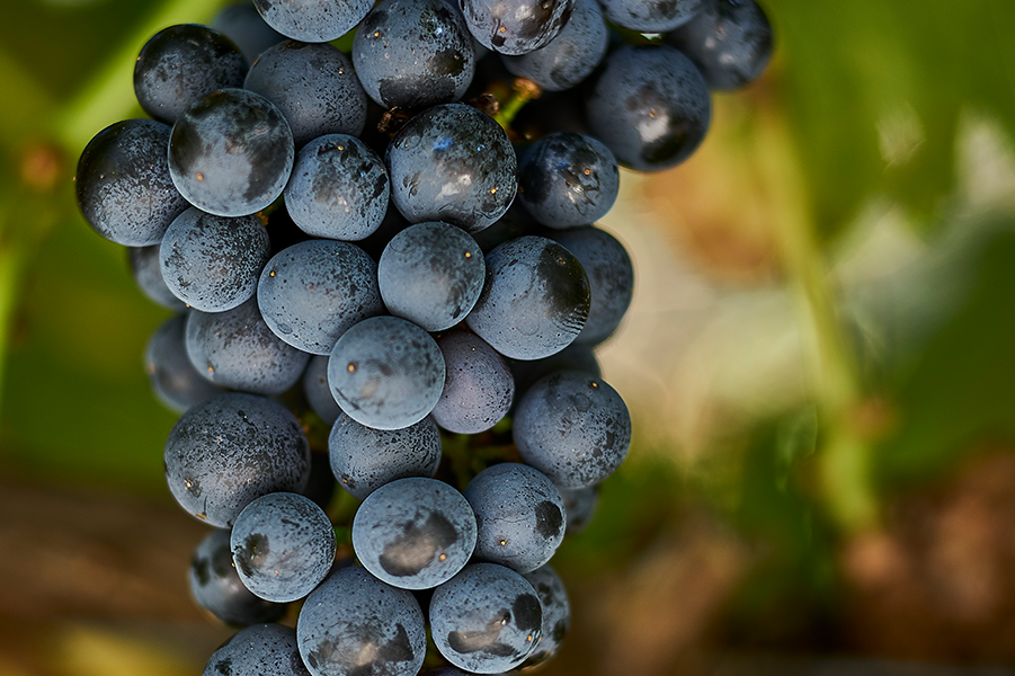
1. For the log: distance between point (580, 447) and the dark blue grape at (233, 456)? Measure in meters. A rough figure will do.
Around 0.04m.
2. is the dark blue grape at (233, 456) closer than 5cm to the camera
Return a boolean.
False
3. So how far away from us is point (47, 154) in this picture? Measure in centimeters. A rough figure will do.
Around 16cm.
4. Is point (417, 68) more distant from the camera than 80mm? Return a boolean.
True
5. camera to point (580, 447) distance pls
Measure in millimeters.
Around 117mm.
